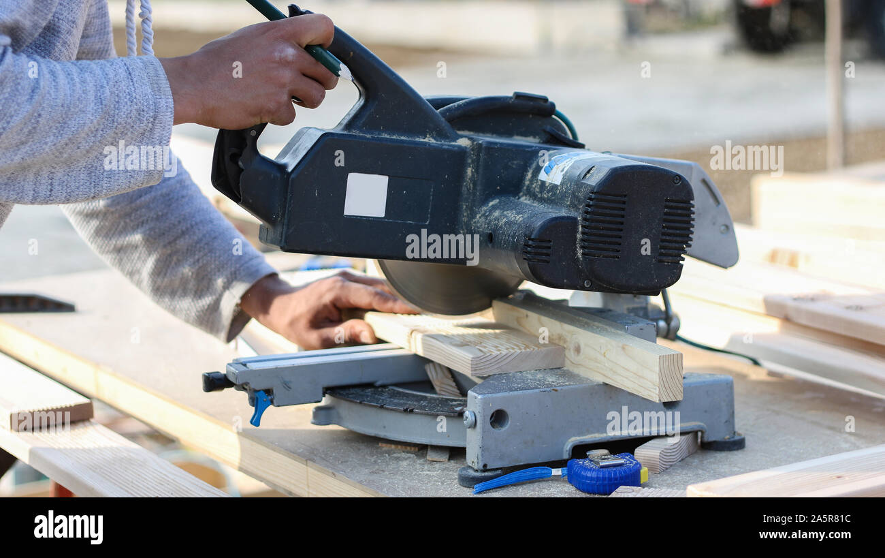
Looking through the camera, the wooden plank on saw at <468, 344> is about 1.40 m away.
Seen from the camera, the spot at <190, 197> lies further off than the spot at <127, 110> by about 0.40 m.
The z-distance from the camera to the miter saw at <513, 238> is 1.32 m.
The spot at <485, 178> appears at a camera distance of 1.37 m.
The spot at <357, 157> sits 1.33 m from the camera.
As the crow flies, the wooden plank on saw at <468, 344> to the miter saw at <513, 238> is 0.13 m.
